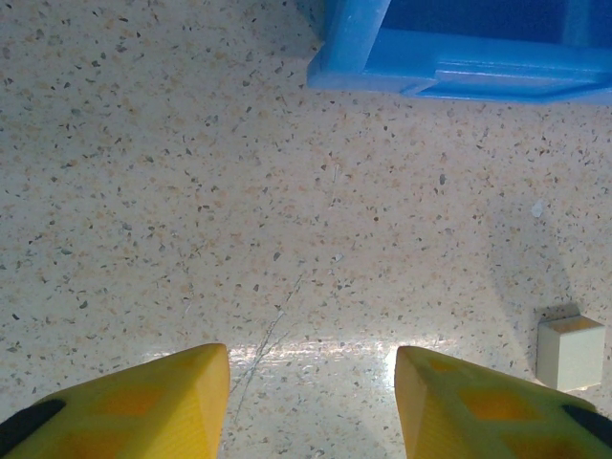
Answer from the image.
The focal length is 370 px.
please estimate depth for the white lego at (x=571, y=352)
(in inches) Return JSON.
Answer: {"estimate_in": 8.4}
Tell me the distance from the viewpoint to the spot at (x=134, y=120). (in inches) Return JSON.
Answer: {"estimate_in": 6.3}
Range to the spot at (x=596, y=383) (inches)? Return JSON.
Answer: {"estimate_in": 8.7}
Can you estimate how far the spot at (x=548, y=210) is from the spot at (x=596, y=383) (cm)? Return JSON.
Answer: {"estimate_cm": 11.0}
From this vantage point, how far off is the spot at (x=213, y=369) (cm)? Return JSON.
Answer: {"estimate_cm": 8.0}
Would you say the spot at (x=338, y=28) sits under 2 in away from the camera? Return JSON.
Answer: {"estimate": false}
